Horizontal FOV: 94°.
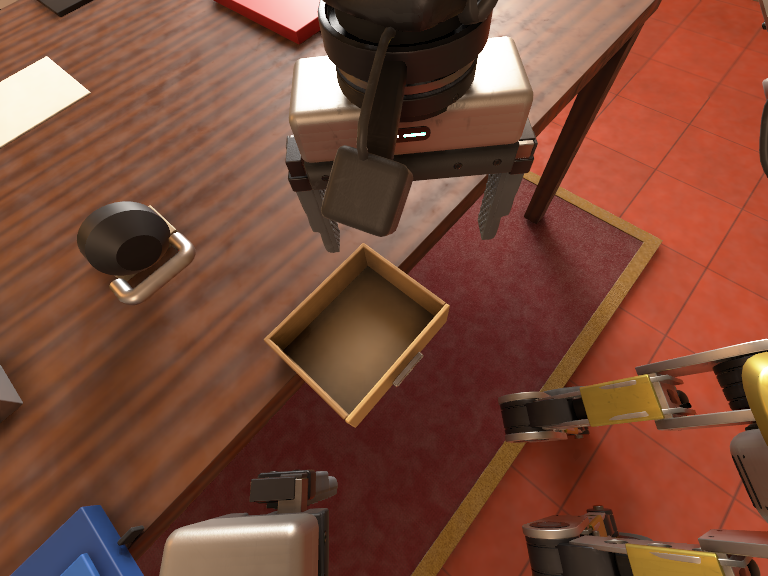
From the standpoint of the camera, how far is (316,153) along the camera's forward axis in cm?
17.9

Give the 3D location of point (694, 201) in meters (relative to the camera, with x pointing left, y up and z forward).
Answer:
(-1.250, 0.348, 1.454)

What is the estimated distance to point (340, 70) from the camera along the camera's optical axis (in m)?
0.15

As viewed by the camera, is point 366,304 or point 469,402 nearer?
point 366,304

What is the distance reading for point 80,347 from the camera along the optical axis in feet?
1.69

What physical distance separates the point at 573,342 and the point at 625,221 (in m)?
0.56

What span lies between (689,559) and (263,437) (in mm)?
1055

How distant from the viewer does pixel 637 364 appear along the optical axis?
1196 millimetres

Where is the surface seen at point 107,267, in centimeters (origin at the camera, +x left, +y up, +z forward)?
(36.1, 2.7, 47.1)

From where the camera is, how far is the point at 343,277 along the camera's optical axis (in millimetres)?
492

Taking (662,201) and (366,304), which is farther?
(662,201)

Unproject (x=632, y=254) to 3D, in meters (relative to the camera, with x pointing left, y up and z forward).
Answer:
(-0.928, 0.125, 1.348)

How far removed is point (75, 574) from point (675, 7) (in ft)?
10.33

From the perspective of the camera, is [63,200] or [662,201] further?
[662,201]

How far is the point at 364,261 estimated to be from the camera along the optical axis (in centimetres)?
51.3

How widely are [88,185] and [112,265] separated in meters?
0.31

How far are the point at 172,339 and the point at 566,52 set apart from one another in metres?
0.88

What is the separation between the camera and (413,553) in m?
1.00

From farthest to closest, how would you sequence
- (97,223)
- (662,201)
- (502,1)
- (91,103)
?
1. (662,201)
2. (502,1)
3. (91,103)
4. (97,223)

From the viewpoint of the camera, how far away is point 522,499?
41.56 inches

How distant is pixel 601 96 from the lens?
937 millimetres

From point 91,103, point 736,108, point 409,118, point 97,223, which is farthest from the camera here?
point 736,108

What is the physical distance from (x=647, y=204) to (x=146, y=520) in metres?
1.81
